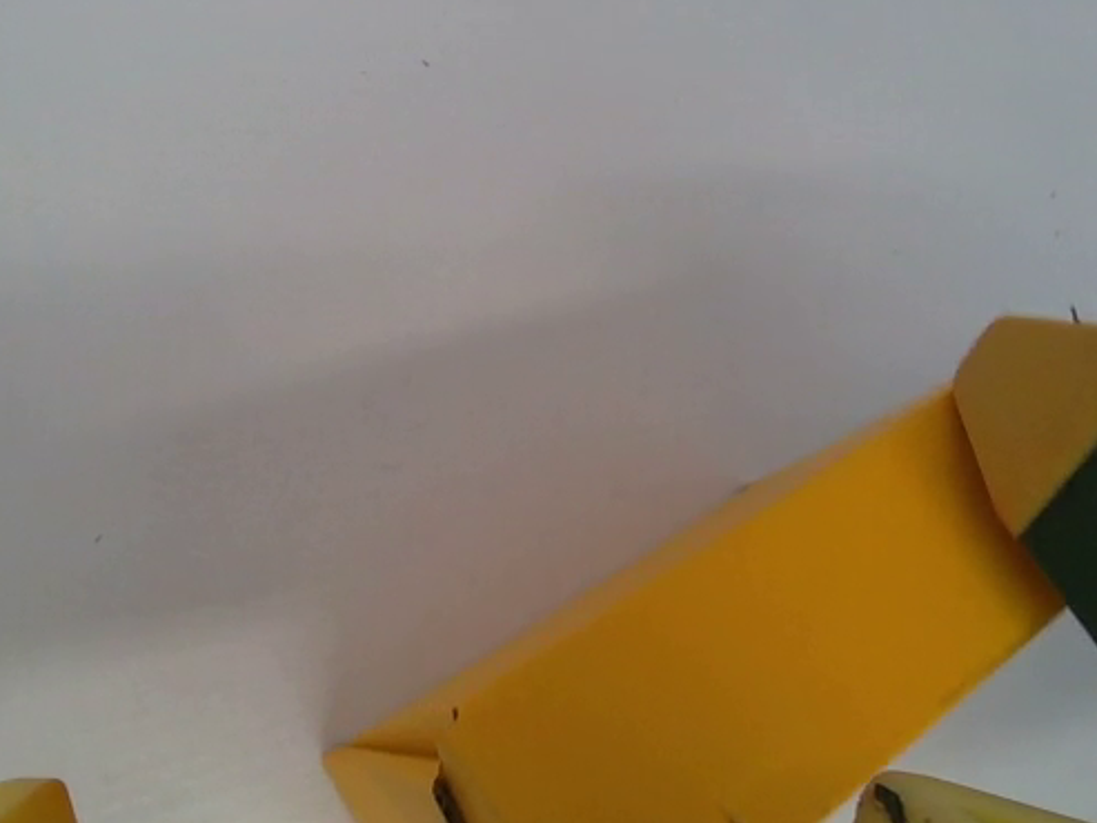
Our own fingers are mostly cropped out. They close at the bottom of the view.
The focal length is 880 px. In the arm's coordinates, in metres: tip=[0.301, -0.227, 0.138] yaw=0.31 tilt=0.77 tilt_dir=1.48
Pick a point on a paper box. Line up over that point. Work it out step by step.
Paper box: pixel (728, 710)
Spot straight below the gripper: (282, 756)
Error right in the picture ~ 0.042 m
Error up in the picture ~ 0.011 m
Picture right, in the arm's axes = (cos(yaw), sin(yaw)) = (cos(0.31), sin(0.31)) = (0.952, 0.305)
Picture up, in the arm's axes = (-sin(yaw), cos(yaw)) = (-0.305, 0.952)
Move = error right * picture right + error up * picture up = 0.042 * (0.952, 0.305) + 0.011 * (-0.305, 0.952) = (0.037, 0.023) m
Target = tip + move = (0.301, -0.227) + (0.037, 0.023) = (0.338, -0.204) m
Length of the move = sqrt(0.037**2 + 0.023**2) = 0.044 m
Already lined up (within 0.02 m)? 0.044 >= 0.02, so no
